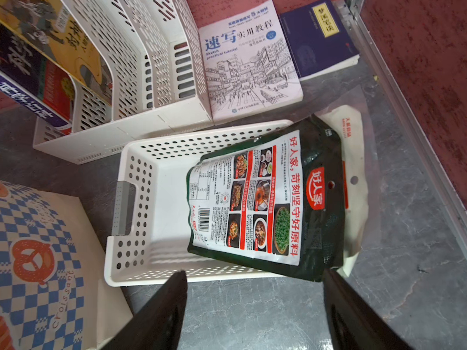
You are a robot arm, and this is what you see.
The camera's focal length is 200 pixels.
Can you tell how far the bag located at column 266, row 199 is from the camera?
A. 394 millimetres
B. 143 millimetres
C. 281 millimetres
D. 201 millimetres
C. 281 millimetres
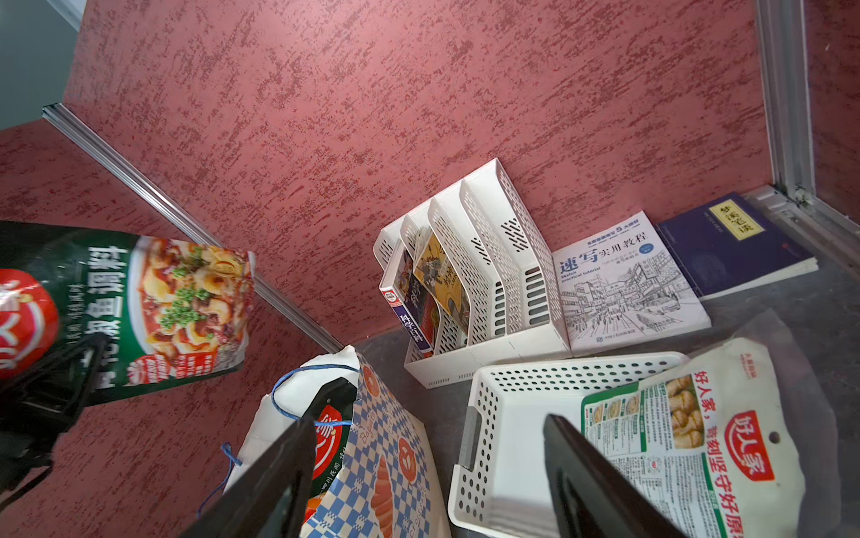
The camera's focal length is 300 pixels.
Can you tell how far the bag located at column 165, row 294 is from the camera?
A. 626 millimetres
B. 344 millimetres
B. 344 millimetres
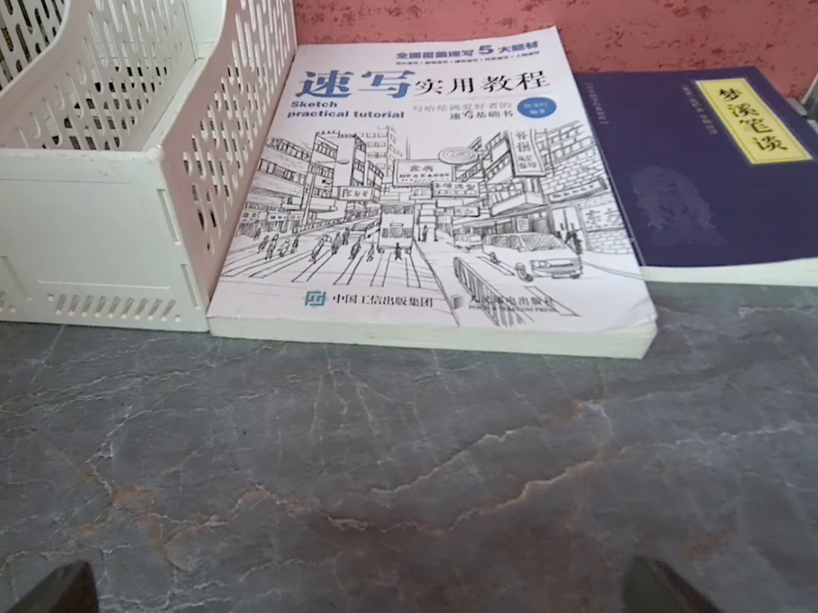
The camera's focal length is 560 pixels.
Can you tell how far the white file organizer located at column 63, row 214 is from the camera?
A. 2160 millimetres
B. 218 millimetres
C. 468 millimetres
D. 1005 millimetres
B. 218 millimetres
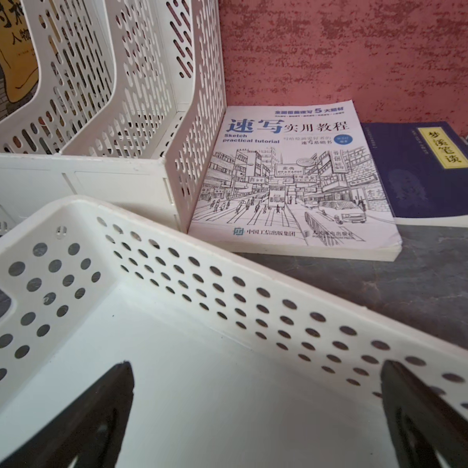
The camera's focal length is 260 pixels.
Can you tell how far the white file organizer located at column 256, row 356 is from the camera?
A. 109 millimetres
B. 183 millimetres
B. 183 millimetres
